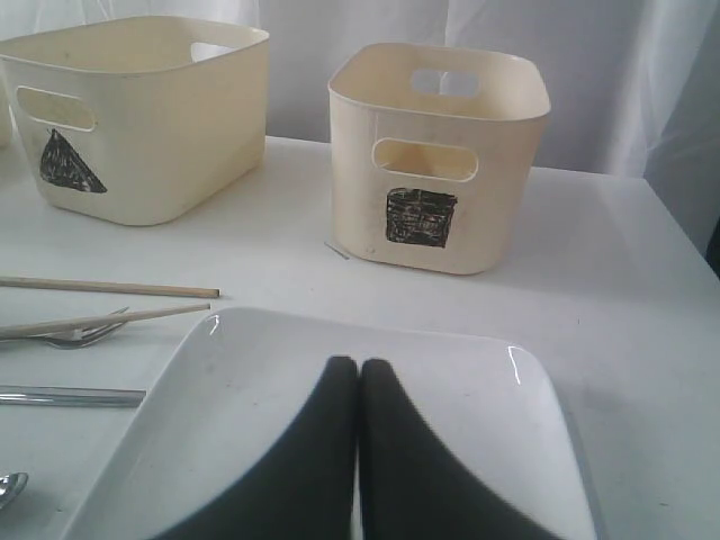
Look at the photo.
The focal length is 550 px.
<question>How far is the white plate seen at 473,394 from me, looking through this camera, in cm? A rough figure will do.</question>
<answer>36 cm</answer>
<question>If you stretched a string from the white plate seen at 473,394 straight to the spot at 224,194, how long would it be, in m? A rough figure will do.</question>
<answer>0.36 m</answer>
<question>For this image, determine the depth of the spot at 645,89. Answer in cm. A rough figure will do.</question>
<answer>75 cm</answer>
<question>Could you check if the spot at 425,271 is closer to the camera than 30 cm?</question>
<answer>no</answer>
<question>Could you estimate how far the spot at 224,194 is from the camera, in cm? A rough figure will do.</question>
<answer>61 cm</answer>
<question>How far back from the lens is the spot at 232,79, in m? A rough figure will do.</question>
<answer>0.56 m</answer>
